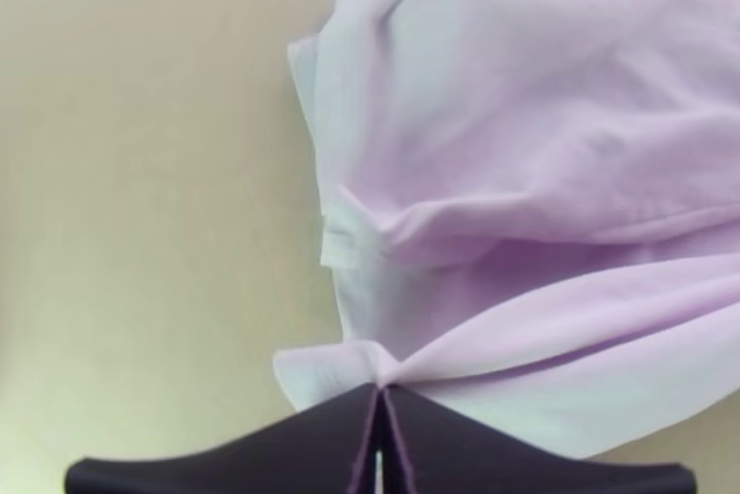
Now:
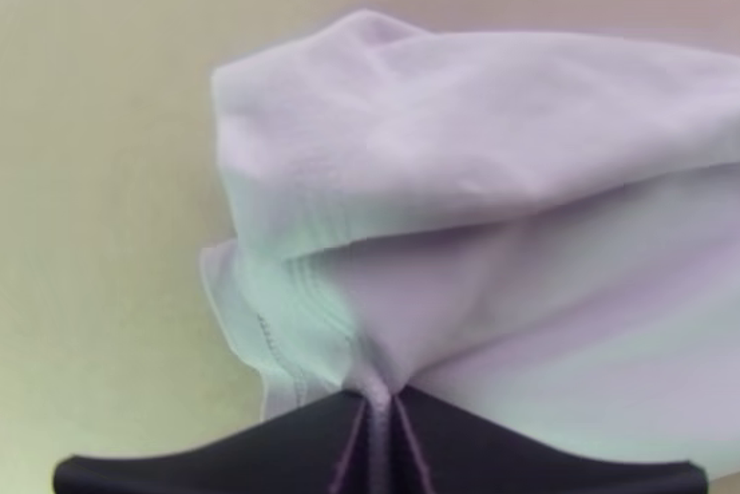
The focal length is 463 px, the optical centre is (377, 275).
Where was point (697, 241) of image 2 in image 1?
[596, 59]
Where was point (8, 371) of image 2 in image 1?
[102, 150]
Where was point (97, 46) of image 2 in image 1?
out of view
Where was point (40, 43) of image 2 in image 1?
out of view
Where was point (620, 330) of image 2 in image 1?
[549, 102]
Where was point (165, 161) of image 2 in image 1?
[261, 1]
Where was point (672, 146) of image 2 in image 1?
[569, 1]
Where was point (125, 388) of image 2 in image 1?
[211, 142]
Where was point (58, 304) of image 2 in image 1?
[164, 90]
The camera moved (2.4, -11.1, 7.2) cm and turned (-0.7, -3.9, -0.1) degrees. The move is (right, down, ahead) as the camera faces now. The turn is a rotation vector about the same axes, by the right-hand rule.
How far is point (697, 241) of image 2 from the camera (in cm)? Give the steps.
Same point in image 1: (596, 59)
Lens distortion: too large to triangulate
Depth by eye ≈ 13.5 cm
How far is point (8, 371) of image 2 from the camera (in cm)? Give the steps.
Same point in image 1: (102, 150)
Lens distortion: too large to triangulate
Depth by eye ≈ 14.7 cm
